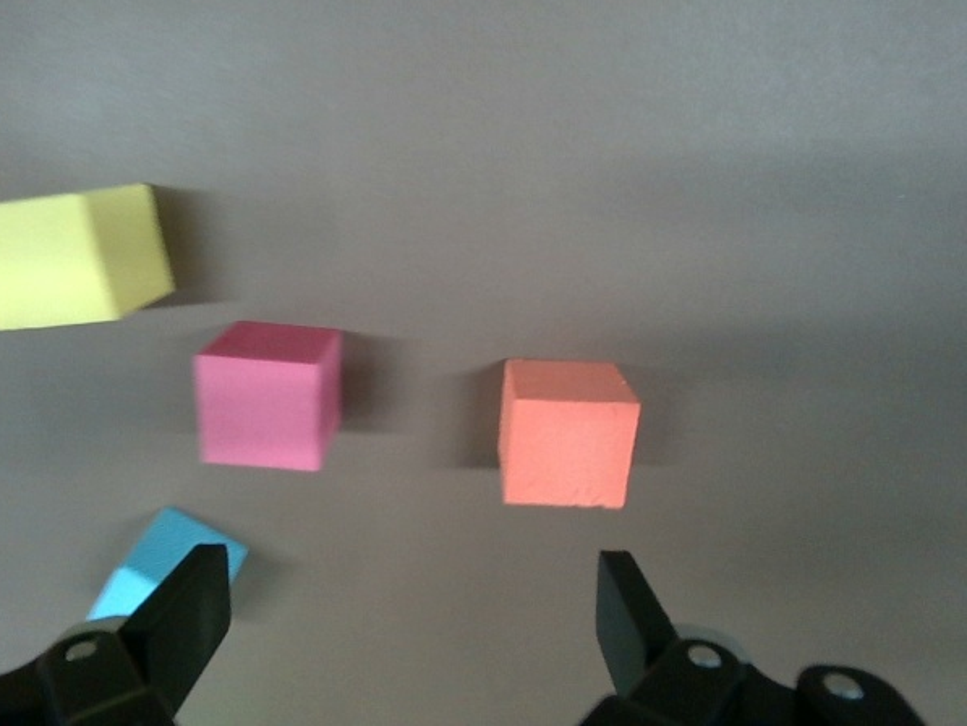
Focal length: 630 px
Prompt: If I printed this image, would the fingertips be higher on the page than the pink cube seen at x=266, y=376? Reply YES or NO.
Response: NO

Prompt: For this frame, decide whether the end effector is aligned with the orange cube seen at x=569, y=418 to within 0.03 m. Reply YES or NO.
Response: NO

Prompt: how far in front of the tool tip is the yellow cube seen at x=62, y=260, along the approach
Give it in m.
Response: 0.133

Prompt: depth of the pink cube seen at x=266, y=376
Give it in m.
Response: 0.307

